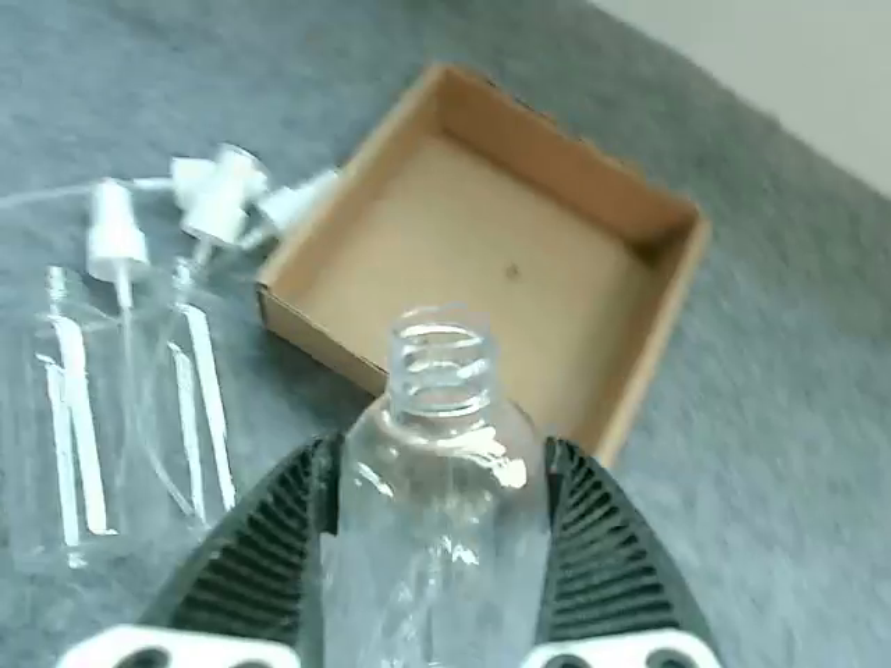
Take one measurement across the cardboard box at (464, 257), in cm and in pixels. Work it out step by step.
Physical size ~ 15.4 cm
Opposite edges: (340, 183), (653, 371)
Size in pixels = sqrt((653 - 340)**2 + (371 - 183)**2) = 365 px
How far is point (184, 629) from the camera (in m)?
0.076
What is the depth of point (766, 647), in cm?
26.6
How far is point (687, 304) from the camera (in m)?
0.331
